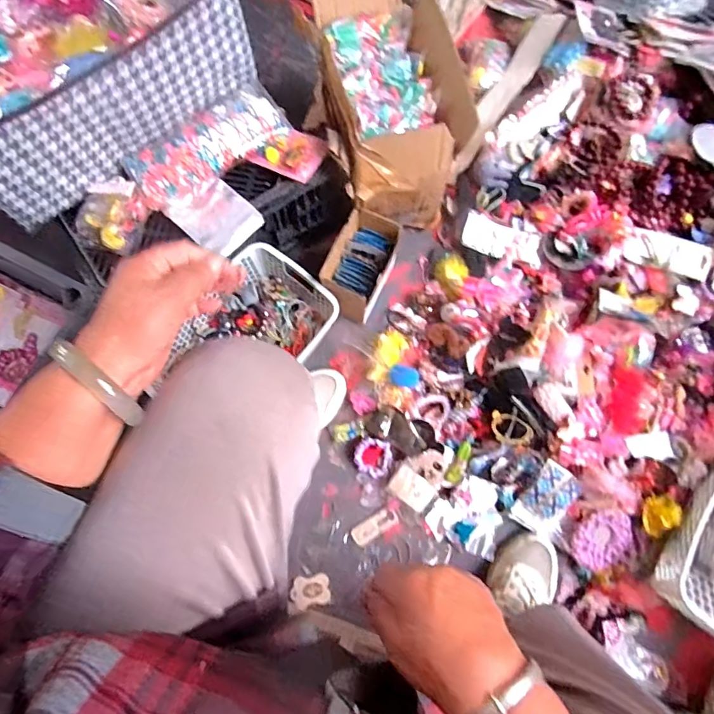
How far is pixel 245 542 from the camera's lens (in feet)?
1.122

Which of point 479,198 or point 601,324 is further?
point 479,198

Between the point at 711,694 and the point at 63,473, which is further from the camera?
the point at 711,694

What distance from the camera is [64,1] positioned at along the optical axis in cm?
63.8

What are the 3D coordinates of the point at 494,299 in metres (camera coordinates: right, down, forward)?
(0.235, -0.098, 0.800)

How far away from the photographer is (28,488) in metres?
0.284

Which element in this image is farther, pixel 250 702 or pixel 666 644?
pixel 666 644

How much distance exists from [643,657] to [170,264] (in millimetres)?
841

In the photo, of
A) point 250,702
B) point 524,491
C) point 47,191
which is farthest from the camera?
point 524,491

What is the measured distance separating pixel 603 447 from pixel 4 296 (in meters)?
0.956

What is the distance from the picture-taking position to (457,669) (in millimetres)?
273

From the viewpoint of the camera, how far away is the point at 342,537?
2.453 ft

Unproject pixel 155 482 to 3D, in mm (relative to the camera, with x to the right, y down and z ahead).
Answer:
(-135, 84, 314)

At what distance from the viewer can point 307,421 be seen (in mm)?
362

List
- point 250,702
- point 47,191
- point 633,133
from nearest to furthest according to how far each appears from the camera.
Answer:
point 250,702
point 47,191
point 633,133

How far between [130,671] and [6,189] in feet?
1.984

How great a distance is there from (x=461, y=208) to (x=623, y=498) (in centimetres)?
57.0

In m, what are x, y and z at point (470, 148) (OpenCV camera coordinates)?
(0.214, -0.392, 0.883)

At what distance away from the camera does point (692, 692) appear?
2.237 feet

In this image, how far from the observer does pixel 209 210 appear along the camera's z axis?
0.696m

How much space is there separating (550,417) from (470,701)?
0.527 meters

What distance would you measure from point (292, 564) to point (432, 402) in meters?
0.338

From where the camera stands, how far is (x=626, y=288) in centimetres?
78.3
